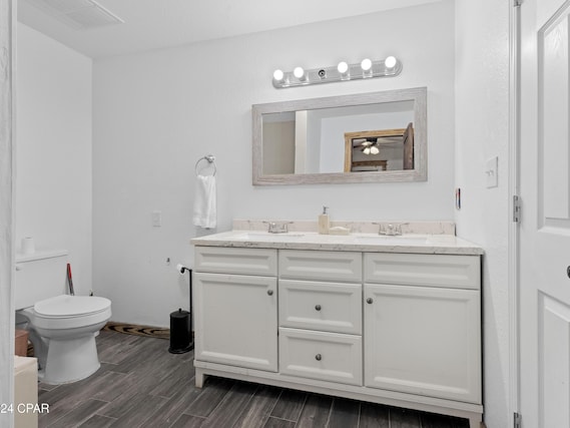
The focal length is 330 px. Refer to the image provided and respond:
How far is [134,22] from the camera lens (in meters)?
2.31

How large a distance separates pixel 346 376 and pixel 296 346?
0.29m

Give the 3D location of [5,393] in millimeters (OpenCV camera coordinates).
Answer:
(-437, 281, 530)

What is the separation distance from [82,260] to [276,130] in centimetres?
195

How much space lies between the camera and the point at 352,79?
218cm

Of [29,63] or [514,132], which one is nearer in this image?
[514,132]

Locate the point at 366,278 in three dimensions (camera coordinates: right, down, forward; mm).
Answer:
(403, 317, 1603)

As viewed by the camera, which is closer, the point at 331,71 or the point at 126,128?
the point at 331,71

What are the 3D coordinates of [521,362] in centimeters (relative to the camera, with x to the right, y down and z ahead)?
(81, 51, 109)

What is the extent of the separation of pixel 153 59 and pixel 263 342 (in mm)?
2343

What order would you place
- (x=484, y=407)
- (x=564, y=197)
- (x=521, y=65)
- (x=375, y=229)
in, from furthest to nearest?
1. (x=375, y=229)
2. (x=484, y=407)
3. (x=521, y=65)
4. (x=564, y=197)

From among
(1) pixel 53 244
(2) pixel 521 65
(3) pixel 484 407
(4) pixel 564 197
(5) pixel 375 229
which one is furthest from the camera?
(1) pixel 53 244

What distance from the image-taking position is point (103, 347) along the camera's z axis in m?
2.46

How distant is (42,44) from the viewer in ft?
8.17

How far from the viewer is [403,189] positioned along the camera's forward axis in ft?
6.88

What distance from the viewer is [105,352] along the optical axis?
2.38 meters

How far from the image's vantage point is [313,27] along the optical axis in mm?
2273

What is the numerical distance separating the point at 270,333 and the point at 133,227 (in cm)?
162

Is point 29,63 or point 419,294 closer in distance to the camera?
point 419,294

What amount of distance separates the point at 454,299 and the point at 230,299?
3.75 feet

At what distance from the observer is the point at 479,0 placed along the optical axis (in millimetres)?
1440

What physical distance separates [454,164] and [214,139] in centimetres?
169

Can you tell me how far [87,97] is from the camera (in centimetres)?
283
